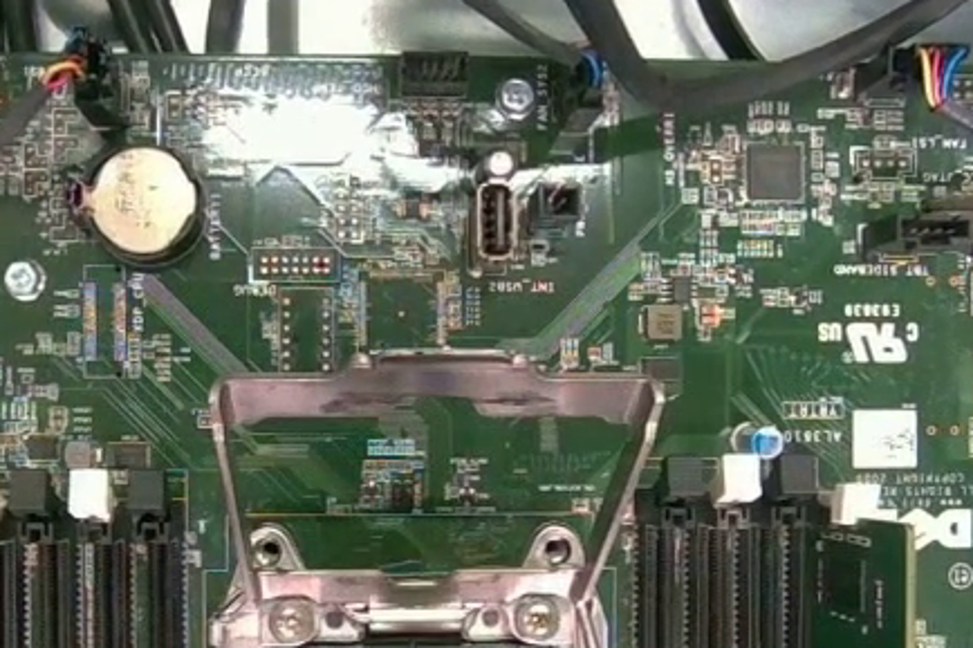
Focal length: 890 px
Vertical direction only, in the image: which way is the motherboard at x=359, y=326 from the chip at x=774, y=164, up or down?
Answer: down
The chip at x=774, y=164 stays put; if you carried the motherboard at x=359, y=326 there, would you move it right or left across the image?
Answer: right
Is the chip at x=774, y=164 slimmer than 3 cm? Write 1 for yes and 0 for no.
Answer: 1
